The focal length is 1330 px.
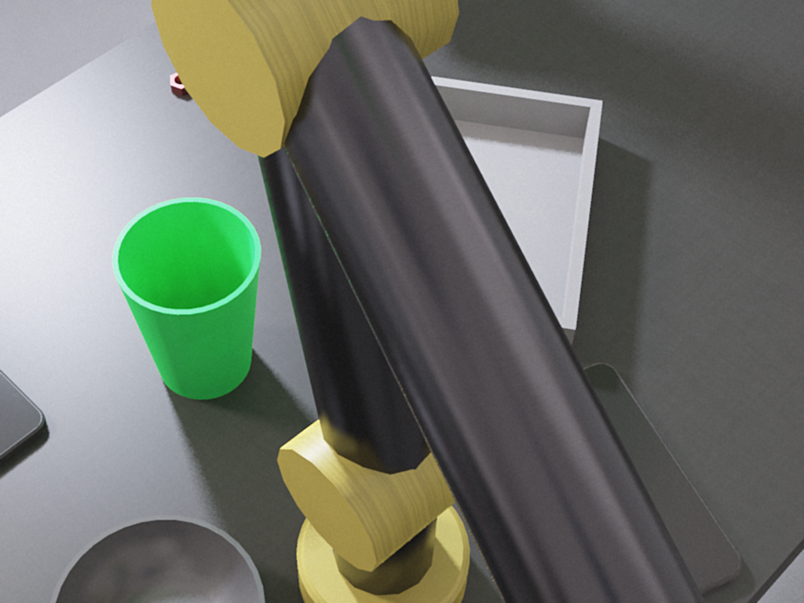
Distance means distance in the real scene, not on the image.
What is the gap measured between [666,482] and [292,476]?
260 mm

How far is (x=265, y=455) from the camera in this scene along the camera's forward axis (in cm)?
81.9

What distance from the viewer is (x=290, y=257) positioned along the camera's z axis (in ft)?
1.760

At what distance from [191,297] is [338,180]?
17.03 inches

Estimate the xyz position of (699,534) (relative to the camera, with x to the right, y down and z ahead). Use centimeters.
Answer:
(17.6, 13.7, 78.7)

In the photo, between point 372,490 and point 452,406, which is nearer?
point 452,406

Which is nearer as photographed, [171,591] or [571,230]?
[171,591]

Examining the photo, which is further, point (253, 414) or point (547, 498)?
point (253, 414)

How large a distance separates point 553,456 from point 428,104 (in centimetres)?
12.4

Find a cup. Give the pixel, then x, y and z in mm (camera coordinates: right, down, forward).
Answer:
(192, 275), at (-131, -16, 837)

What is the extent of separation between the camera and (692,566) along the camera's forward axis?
775 millimetres

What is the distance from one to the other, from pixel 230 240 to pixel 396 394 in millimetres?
251

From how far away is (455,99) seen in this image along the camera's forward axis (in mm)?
966

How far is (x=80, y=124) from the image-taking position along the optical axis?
3.199 ft

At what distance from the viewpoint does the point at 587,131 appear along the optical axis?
0.936 metres

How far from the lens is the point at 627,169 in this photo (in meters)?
0.964

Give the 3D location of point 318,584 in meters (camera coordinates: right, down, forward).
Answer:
(-0.046, 0.156, 0.733)

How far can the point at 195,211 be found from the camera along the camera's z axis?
2.615ft
